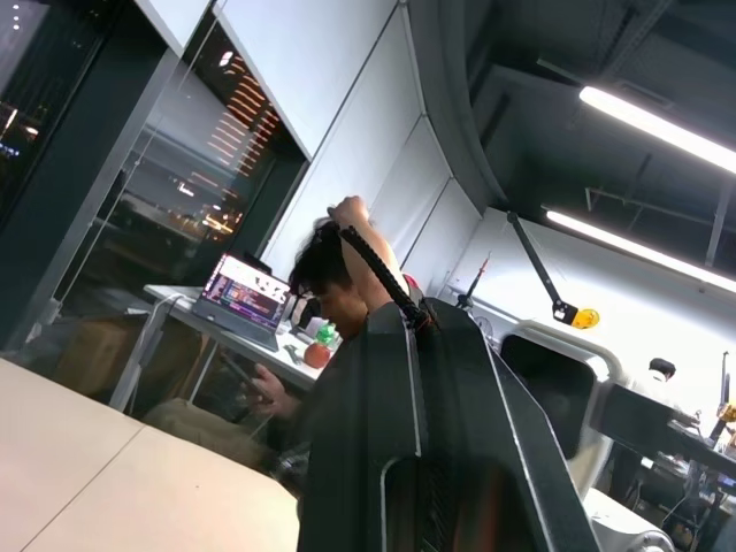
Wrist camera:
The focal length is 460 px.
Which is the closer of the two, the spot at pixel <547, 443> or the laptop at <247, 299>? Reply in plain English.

The spot at pixel <547, 443>, by the look of it.

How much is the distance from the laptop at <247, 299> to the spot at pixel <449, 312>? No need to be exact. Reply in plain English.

Roughly 61 inches.

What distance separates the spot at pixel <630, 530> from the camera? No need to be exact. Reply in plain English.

Depth: 9 inches.

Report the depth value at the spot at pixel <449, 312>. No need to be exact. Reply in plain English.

3 inches from the camera.

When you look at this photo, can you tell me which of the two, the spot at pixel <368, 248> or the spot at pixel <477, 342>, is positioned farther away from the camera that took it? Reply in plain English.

The spot at pixel <368, 248> is further away.

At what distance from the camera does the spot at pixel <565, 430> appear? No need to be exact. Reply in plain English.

6 inches or so.

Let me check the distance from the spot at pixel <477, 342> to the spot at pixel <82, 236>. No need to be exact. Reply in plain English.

Best guess: 57 inches.

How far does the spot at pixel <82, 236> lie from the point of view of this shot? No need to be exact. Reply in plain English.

The camera is 50 inches from the spot at pixel <82, 236>.

